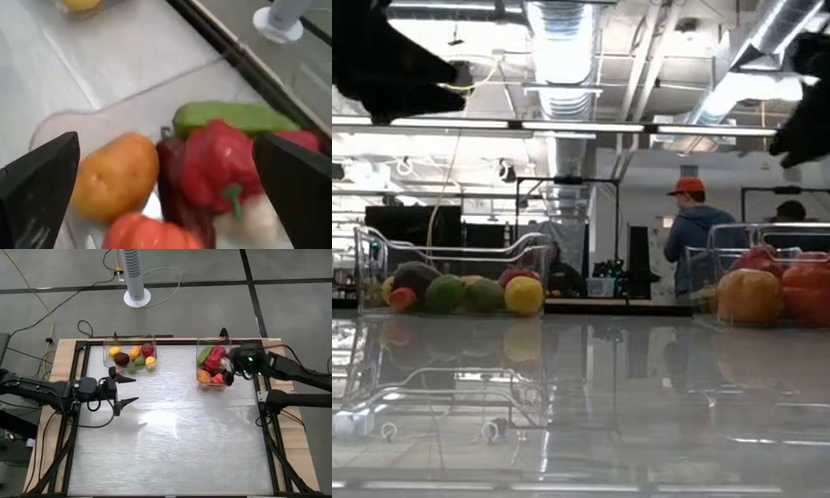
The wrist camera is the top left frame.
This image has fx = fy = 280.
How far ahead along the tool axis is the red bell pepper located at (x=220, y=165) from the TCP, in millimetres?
91 mm

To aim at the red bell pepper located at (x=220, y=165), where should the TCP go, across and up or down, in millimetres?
right 54 mm and down 71 mm

